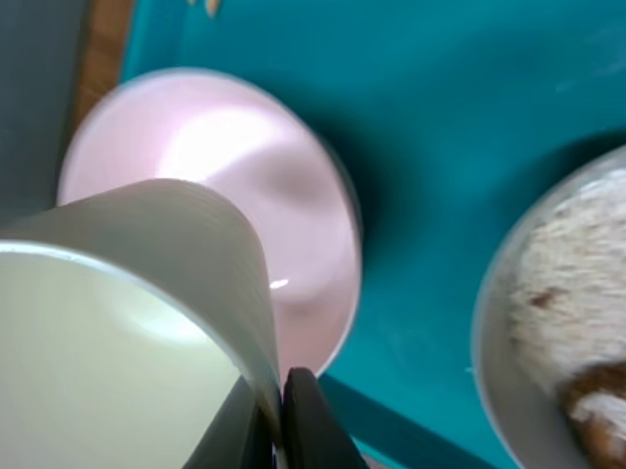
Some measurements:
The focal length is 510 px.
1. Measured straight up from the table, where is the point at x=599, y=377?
2.1cm
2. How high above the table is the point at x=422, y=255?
0.0cm
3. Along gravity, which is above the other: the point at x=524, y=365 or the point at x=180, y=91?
the point at x=180, y=91
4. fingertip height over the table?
11.2cm
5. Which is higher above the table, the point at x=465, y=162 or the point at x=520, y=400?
the point at x=520, y=400
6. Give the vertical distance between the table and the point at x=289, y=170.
2.2cm
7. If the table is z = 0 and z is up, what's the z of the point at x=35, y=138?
1.6cm
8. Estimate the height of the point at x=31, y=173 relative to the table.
1.6cm
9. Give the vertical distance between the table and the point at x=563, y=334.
1.6cm
